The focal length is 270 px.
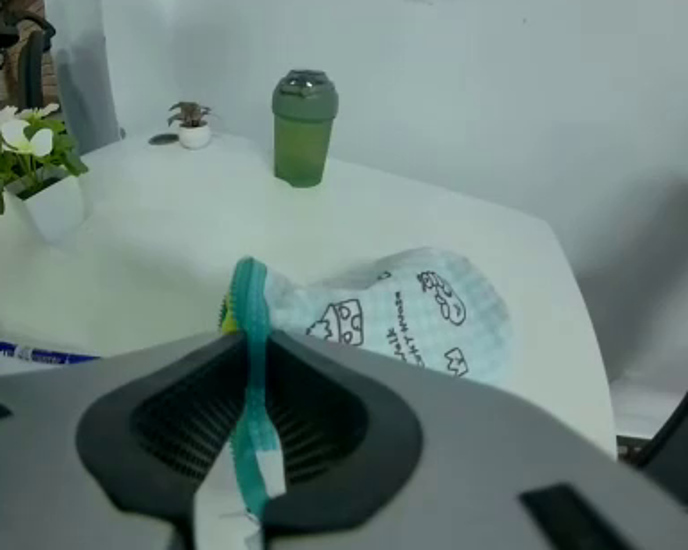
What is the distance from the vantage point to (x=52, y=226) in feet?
0.578

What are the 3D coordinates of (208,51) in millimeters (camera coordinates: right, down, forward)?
(-285, -503, 419)

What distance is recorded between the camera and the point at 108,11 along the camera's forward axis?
0.748 feet

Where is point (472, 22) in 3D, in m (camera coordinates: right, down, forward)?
(0.238, -0.372, 0.314)

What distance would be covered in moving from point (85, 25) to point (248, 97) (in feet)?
1.442

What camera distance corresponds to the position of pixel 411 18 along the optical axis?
330mm

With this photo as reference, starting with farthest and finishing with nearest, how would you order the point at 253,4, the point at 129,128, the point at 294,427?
the point at 129,128 > the point at 253,4 > the point at 294,427

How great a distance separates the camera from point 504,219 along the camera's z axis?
0.403 m

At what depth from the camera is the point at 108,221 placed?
0.768 ft

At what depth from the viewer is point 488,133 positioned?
1.418ft

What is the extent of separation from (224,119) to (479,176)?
58.3 centimetres

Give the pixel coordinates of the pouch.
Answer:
(409, 309)

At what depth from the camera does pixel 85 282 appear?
180 mm

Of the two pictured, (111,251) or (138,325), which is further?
(111,251)

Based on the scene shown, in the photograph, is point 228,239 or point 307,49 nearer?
point 228,239

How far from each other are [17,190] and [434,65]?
0.609 metres

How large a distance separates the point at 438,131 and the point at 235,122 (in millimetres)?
455

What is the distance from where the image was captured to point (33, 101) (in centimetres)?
19.5
